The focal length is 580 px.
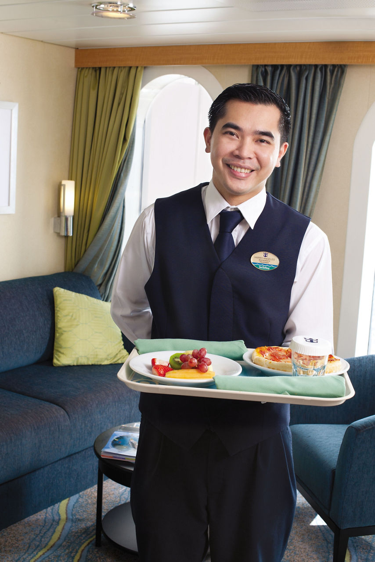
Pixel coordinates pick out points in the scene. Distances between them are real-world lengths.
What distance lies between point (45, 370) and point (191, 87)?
3.66m

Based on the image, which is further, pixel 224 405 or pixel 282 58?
pixel 282 58

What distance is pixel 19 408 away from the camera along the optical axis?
301 cm

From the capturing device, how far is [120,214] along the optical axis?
175 inches

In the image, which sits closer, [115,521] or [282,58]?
[115,521]

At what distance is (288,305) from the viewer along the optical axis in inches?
61.6

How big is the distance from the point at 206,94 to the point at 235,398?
570cm

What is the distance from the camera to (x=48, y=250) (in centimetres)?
446

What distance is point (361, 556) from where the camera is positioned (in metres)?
2.71

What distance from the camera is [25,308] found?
372 cm

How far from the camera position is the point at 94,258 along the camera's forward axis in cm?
446

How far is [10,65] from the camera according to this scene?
12.8ft

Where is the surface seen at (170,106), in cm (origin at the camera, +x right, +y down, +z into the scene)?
(-18, -177, 593)

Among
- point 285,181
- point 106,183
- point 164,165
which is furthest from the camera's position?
point 164,165

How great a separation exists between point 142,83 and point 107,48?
35cm

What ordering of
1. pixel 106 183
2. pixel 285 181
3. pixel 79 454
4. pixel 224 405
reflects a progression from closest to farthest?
pixel 224 405 → pixel 79 454 → pixel 285 181 → pixel 106 183

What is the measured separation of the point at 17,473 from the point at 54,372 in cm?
88

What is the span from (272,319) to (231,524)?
1.77 feet

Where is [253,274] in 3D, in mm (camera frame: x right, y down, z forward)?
(174, -17, 1544)

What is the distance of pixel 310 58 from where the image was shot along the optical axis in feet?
11.6

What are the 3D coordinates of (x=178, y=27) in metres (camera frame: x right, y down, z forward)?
(-0.05, -1.48, 3.40)

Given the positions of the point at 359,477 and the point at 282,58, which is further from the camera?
the point at 282,58

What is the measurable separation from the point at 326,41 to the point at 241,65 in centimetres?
63
